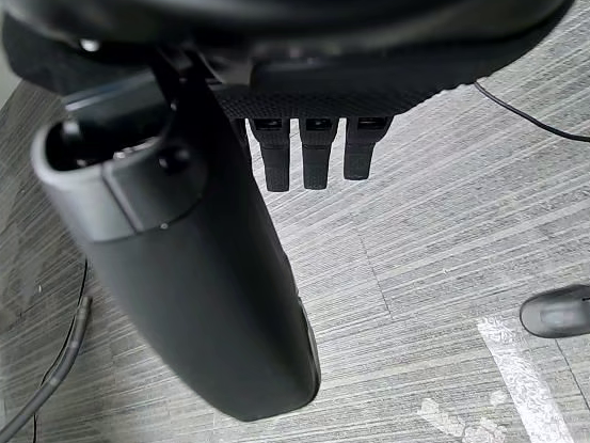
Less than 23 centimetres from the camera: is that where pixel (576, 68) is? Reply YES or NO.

NO

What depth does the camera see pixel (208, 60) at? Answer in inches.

~2.1 inches

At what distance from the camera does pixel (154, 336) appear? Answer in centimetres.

~6.4 centimetres

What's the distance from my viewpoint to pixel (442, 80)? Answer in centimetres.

~5.7 centimetres

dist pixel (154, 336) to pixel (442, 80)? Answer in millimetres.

~73 millimetres

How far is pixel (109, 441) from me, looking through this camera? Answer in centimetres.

~117.3 centimetres

